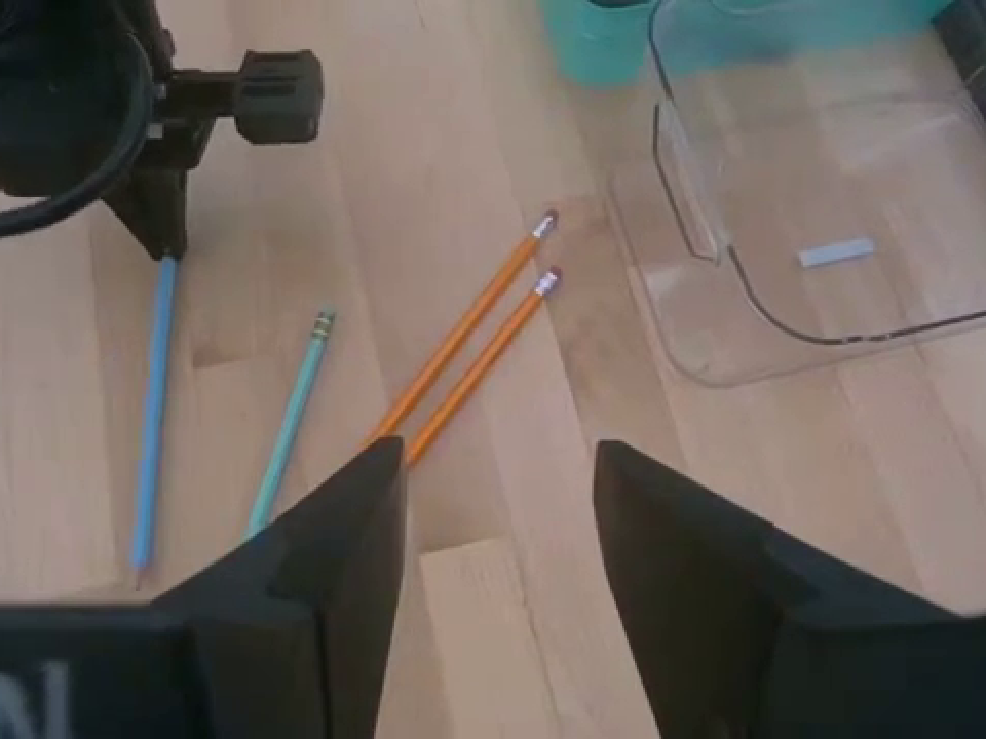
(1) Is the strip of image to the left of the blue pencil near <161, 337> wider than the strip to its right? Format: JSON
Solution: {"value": "no"}
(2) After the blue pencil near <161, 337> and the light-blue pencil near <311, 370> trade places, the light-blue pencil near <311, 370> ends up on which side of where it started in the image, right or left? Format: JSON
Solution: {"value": "left"}
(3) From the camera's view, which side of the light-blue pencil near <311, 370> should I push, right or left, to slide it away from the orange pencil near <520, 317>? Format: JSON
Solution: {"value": "right"}
